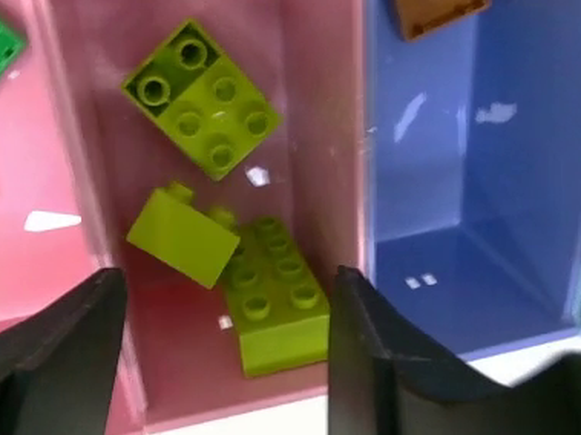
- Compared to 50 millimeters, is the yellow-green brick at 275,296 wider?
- no
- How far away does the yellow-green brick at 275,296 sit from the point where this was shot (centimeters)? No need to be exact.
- The z-distance from the camera to the yellow-green brick at 275,296 is 20 centimeters.
